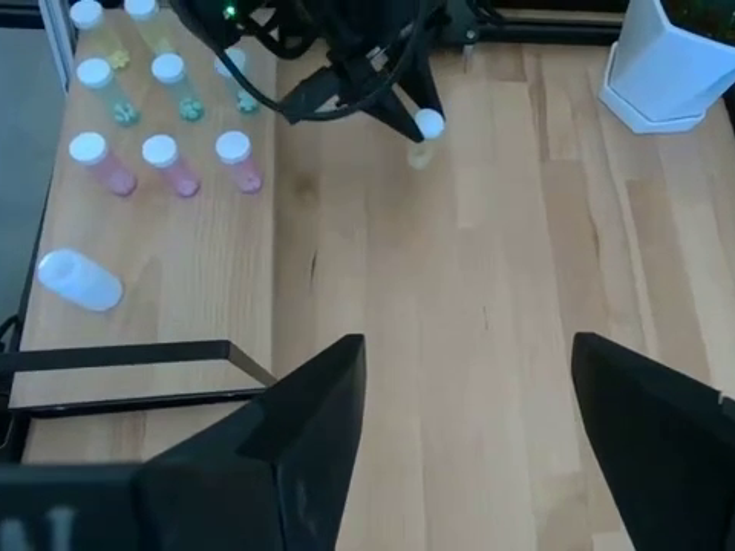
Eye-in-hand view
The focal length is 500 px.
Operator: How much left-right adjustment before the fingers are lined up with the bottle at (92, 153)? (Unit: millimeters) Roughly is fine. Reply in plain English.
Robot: I'd say 272mm to the left.
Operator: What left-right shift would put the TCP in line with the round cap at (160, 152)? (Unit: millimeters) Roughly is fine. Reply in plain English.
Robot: Roughly 220mm to the left.
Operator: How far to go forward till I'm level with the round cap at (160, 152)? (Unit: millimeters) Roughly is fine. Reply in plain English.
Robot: Roughly 303mm.
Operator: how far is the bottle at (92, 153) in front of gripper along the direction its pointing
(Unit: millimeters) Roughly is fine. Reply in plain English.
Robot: About 299mm along the axis.
